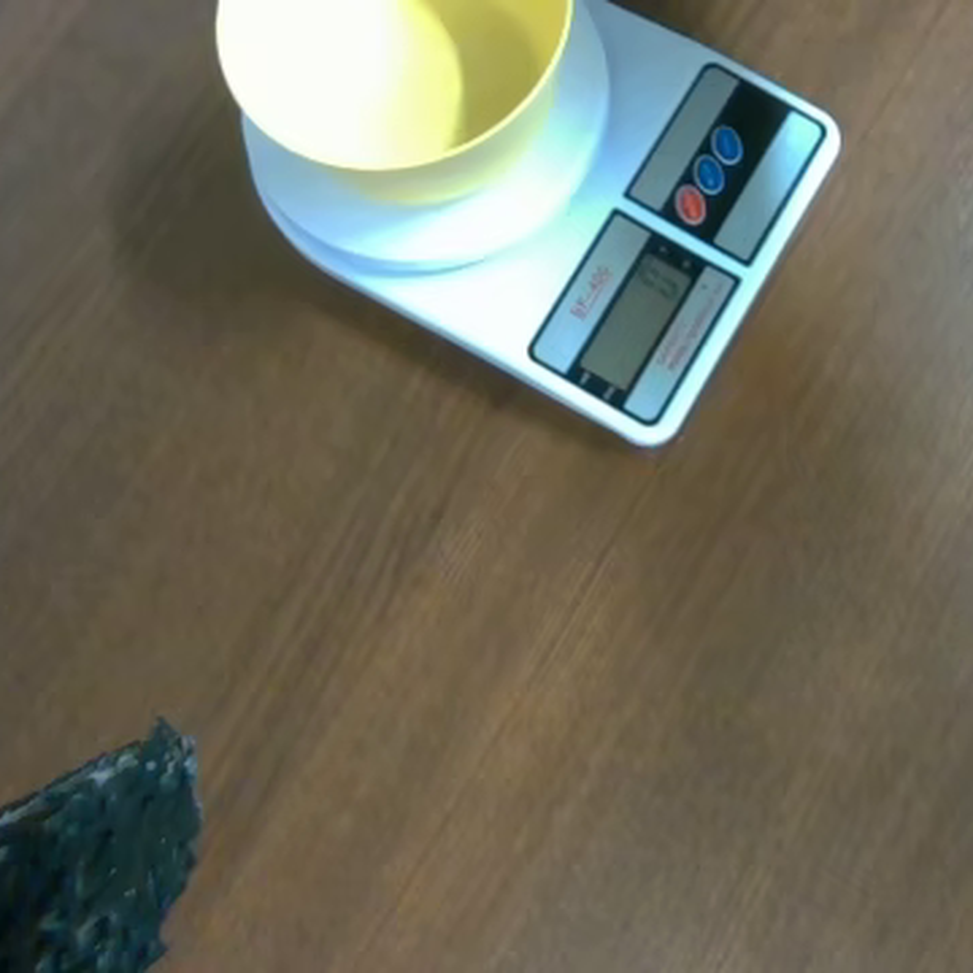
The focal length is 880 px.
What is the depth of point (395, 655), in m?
0.328
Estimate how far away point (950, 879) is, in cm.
30.1
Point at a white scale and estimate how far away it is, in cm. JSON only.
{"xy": [587, 271], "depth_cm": 33.1}
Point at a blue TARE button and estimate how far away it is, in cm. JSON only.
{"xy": [725, 139], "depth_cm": 34.1}
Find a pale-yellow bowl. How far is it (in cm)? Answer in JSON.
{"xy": [393, 85], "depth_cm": 33.0}
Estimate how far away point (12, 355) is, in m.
0.364
